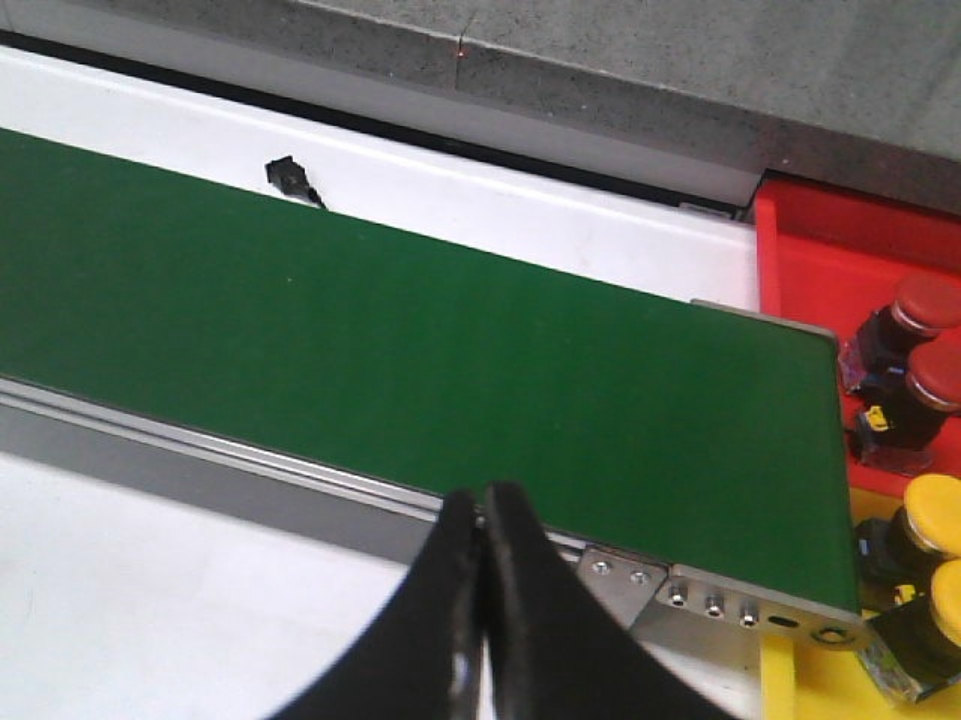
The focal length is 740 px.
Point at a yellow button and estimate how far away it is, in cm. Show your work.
Location: (933, 495)
Edge pixels: (932, 474), (932, 543)
Size in the image = 543 - 474 = 69 px
Physical size ~ 3.0 cm
Distance = focal length * physical size / size in the image = 740 * 3.0 / 69 = 32.2 cm
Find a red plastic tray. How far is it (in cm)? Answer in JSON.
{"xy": [835, 248], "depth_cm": 53.3}
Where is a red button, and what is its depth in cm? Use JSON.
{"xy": [928, 299], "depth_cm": 39.8}
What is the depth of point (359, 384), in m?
0.33
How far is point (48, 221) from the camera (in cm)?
37.3
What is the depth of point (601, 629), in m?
0.07
